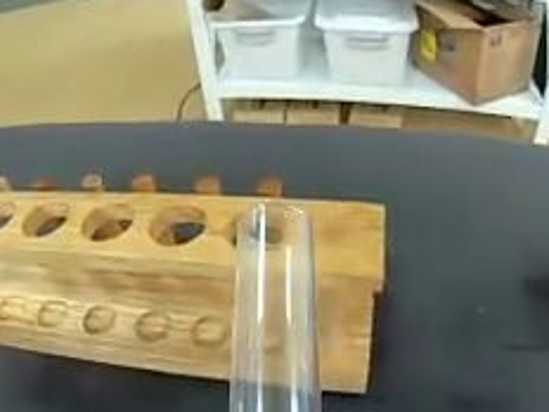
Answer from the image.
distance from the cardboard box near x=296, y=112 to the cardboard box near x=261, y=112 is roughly 12cm
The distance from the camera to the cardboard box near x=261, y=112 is 166cm.
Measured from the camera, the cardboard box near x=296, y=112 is 164cm away.
